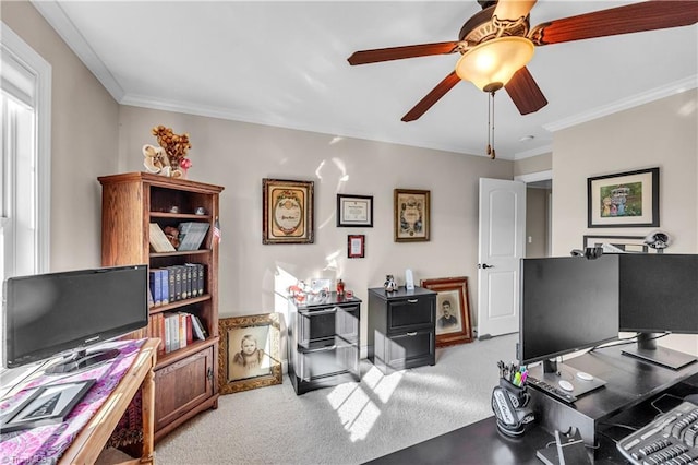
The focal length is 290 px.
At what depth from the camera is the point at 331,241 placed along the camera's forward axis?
3.14 meters

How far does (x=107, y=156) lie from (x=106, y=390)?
1.79 m

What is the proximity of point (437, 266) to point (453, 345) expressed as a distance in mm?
1001

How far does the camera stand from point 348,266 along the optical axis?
127 inches

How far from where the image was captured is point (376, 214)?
3379 millimetres

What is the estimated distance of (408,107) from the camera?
8.52ft

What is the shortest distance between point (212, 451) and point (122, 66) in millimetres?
2649

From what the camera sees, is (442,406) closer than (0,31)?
No

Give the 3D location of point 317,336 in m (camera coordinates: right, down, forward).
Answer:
(-0.29, 0.96, 2.63)

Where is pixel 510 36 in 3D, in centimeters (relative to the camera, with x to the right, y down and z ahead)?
(65, -78, 115)

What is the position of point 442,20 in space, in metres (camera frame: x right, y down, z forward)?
(0.49, -1.12, 1.51)

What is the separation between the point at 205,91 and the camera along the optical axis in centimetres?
232

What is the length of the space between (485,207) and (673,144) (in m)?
1.78

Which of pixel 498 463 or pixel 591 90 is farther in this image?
pixel 591 90

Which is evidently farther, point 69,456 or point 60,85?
point 60,85

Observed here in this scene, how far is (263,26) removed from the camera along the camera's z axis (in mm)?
1592

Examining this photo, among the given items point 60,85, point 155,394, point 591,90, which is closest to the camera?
point 60,85

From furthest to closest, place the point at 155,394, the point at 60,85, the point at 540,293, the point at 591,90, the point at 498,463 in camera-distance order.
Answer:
the point at 591,90 → the point at 155,394 → the point at 60,85 → the point at 540,293 → the point at 498,463

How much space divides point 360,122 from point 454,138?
125 centimetres

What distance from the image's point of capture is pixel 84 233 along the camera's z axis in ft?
6.02

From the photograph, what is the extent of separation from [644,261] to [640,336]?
418 mm

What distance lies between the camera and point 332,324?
2.69 metres

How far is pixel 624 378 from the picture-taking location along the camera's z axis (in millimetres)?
1148
